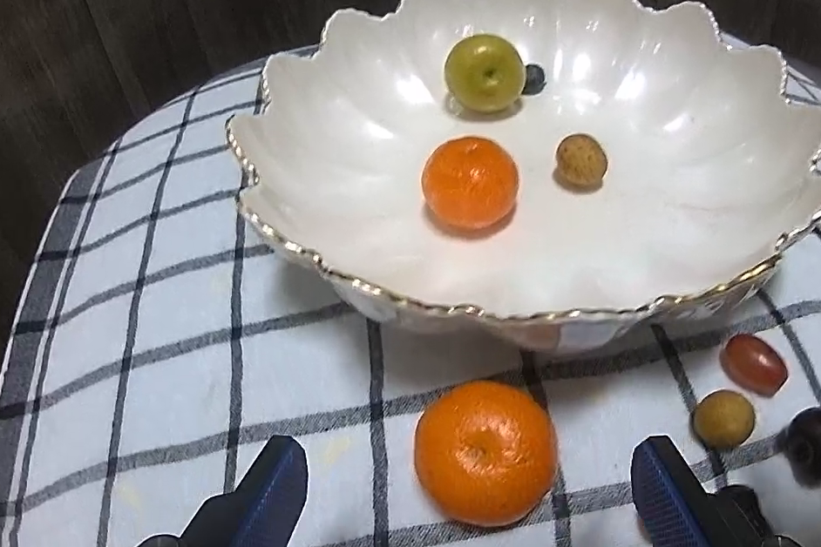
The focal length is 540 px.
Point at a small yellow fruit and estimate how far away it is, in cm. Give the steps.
Pixel: (579, 152)
Endpoints: (581, 133), (581, 189)
Apparent span = 189 - 133 = 56 px
Actual span ≈ 2.8 cm
Distance = focal length · actual span / apparent span = 540 · 2.8 / 56 = 27.0 cm
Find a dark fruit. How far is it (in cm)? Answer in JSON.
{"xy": [816, 435], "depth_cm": 16.0}
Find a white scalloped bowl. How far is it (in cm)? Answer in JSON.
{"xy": [700, 204], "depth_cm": 25.2}
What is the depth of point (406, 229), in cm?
25.5
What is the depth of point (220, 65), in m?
0.527
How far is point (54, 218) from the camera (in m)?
0.285
